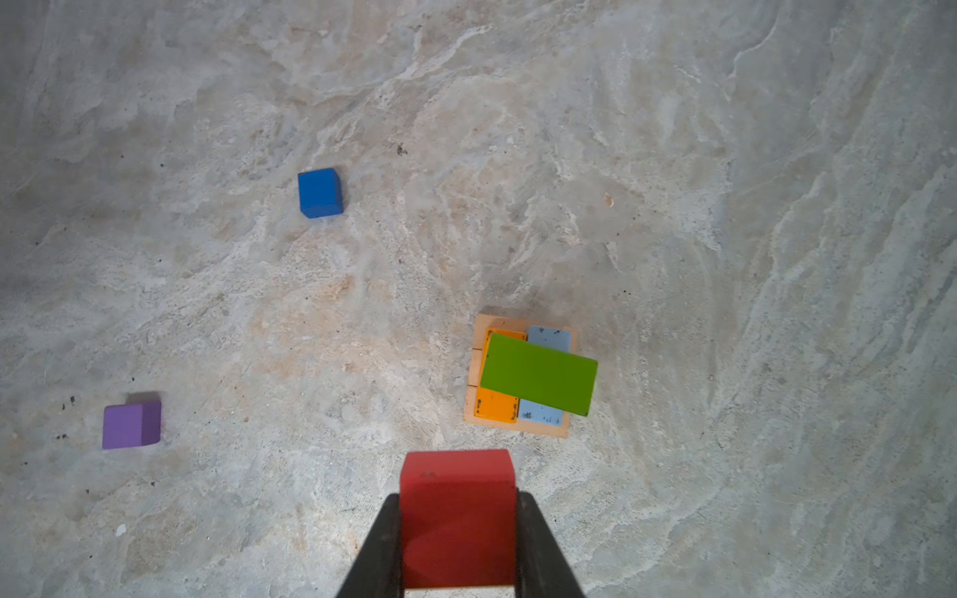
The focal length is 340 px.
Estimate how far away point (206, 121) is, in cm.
29.4
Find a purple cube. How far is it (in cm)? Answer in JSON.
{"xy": [131, 422], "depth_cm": 24.7}
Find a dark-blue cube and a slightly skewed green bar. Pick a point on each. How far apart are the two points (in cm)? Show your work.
Dark-blue cube: at (320, 188), depth ≈ 26.6 cm
Slightly skewed green bar: at (533, 372), depth ≈ 18.5 cm
Gap in the image plane ≈ 19.6 cm
Depth gap = 26.6 - 18.5 = 8.1 cm
Straight-line distance = √(gap in the image plane² + depth gap²) = √(19.6² + 8.1²) = 21.2 cm
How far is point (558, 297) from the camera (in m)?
0.263
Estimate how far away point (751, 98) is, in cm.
28.0
